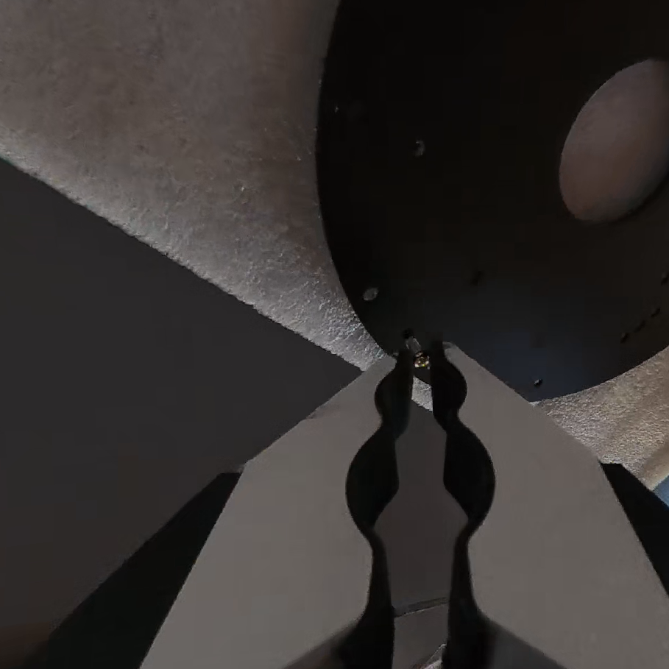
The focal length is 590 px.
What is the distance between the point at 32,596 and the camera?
18.6cm

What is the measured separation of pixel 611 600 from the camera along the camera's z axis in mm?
66

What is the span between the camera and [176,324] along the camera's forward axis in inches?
5.93

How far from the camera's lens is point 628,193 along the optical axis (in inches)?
6.26

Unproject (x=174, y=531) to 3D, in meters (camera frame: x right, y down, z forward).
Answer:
(-0.022, 0.029, 0.086)

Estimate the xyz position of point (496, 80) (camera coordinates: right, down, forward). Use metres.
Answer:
(0.036, -0.053, 0.130)

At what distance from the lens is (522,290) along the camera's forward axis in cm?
16.2

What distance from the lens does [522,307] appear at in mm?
166

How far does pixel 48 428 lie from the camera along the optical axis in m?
0.16

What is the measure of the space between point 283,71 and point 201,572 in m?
0.09

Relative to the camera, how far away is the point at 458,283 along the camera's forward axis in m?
0.15

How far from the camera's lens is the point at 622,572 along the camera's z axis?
0.07 m

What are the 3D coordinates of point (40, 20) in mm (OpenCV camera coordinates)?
(-46, -50, 113)
